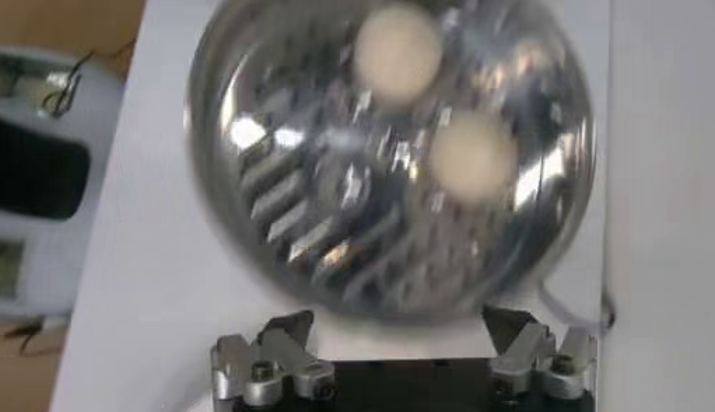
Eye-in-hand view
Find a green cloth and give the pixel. Green cloth not visible.
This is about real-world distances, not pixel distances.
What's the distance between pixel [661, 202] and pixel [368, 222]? 40.7 cm.
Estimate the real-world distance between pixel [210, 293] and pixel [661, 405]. 52.6 cm.
